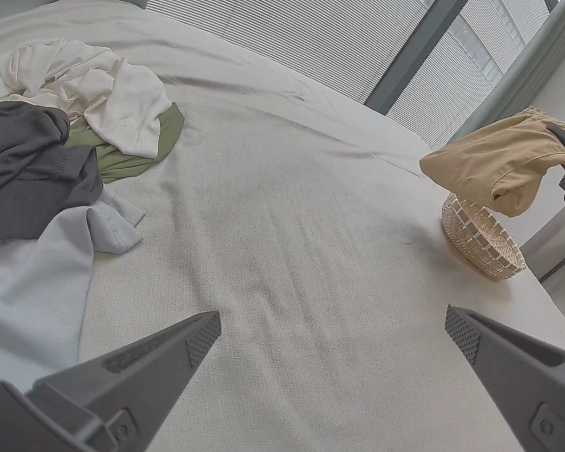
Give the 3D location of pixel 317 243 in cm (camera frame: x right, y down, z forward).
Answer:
(4.4, 2.2, 30.7)

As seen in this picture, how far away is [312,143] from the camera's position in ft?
1.583

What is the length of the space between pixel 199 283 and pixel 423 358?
0.266 metres

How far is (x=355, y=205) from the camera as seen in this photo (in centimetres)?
40.1

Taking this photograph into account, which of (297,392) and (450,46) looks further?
(450,46)

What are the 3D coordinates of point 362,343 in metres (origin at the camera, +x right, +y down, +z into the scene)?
(0.080, 0.126, 0.235)

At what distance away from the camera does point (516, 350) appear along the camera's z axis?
4.2cm

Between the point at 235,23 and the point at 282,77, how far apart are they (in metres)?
0.465

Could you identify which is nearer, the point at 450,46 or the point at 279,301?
the point at 279,301

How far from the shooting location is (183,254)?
224 millimetres

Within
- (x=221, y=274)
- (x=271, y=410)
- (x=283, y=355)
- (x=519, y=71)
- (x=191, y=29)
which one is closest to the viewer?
(x=271, y=410)

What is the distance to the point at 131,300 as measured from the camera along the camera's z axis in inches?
6.97

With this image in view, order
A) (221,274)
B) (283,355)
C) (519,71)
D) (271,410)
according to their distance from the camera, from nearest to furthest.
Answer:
(271,410)
(283,355)
(221,274)
(519,71)

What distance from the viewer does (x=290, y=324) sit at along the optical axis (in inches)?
8.76

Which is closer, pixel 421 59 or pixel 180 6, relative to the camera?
pixel 180 6

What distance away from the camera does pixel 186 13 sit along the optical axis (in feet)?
2.640

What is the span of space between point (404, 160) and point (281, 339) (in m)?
0.758

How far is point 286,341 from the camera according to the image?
0.210 meters

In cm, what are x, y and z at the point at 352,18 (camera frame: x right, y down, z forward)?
(32.1, -105.8, 91.5)

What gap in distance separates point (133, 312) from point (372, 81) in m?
1.533

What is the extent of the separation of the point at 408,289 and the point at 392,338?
9.2 centimetres

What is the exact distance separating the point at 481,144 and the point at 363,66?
46.62 inches

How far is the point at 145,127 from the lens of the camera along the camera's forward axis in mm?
274
